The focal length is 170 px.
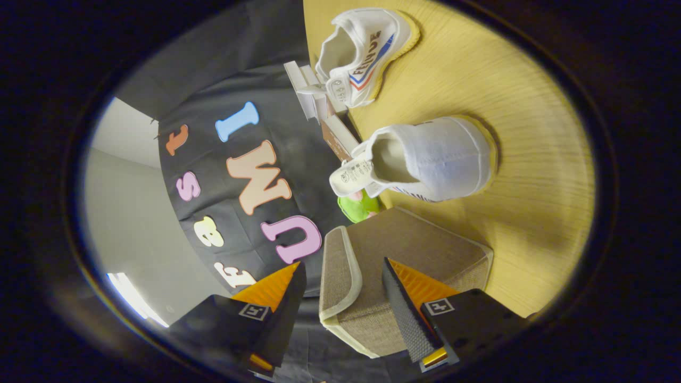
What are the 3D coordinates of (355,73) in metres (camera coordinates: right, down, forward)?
(0.012, -0.157, 0.143)

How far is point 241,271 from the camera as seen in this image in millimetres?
1023

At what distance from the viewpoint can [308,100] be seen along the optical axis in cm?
46.3

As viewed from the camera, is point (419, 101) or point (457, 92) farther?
point (419, 101)

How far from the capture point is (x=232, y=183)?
892 millimetres

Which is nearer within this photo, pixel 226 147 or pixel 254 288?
pixel 254 288

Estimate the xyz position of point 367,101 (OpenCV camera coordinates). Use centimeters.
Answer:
(3.5, -16.9, 22.8)

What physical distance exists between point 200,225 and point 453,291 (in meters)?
1.42

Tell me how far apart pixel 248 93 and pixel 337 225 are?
3.590 ft

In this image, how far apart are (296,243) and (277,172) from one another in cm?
48.5

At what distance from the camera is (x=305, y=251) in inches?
39.36

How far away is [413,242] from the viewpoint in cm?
20.4

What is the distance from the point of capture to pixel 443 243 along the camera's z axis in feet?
0.58

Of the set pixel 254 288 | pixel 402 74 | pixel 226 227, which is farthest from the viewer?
pixel 226 227

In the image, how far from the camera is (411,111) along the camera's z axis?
18.5 cm

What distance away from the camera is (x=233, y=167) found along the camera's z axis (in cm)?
87.4

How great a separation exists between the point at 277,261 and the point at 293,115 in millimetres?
1022

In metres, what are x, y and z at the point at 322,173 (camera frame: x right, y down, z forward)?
(-0.118, -0.148, 0.909)

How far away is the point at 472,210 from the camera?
0.486 feet

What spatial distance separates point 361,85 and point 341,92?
2.8 centimetres

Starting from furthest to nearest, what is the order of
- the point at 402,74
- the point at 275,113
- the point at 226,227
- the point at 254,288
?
the point at 226,227, the point at 275,113, the point at 402,74, the point at 254,288

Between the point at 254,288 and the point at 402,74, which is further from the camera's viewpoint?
the point at 402,74

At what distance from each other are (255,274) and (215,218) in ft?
1.73
